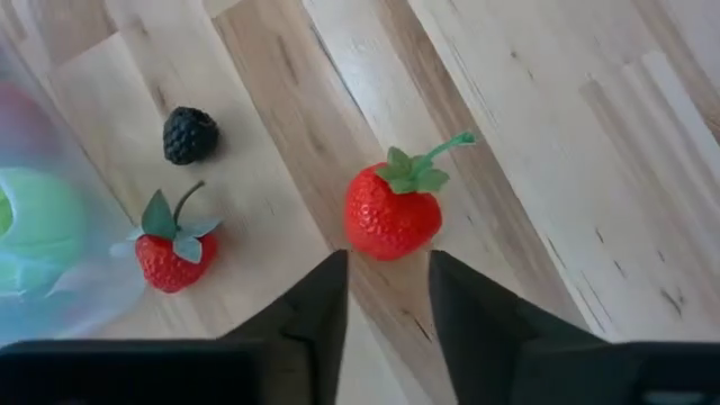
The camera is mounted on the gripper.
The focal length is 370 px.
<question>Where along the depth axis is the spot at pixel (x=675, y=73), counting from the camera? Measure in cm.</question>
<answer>About 16.3 centimetres from the camera.</answer>
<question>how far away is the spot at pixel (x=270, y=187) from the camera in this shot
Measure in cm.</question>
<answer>17.4 centimetres or so.</answer>
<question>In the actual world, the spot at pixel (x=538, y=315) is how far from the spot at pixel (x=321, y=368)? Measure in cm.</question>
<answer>They're about 4.0 centimetres apart.</answer>
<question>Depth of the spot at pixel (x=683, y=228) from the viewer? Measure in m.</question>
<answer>The depth is 0.160 metres.</answer>
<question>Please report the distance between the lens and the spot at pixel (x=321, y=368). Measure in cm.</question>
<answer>That's 6.2 centimetres.</answer>
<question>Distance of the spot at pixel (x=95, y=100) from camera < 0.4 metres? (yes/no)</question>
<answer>yes</answer>
